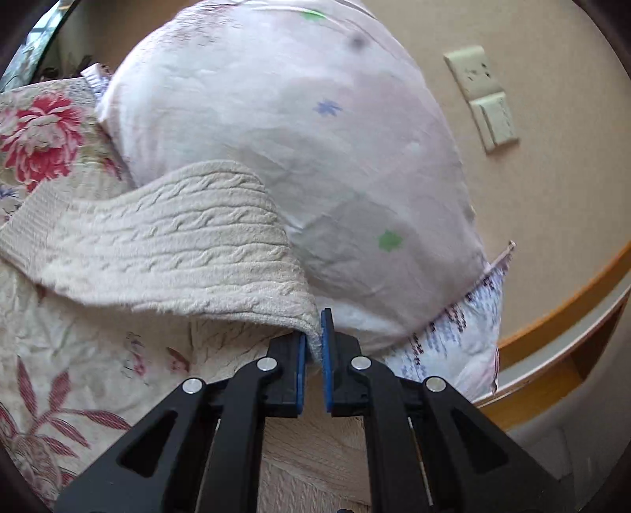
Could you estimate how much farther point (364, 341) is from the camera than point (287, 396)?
It's 25.1 centimetres deeper.

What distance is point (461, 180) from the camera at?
Maybe 25.4 centimetres.

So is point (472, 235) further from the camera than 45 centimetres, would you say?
no

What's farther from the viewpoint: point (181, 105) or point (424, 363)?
Point (424, 363), I'd say.

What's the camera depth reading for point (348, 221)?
Estimated at 22.5 centimetres.

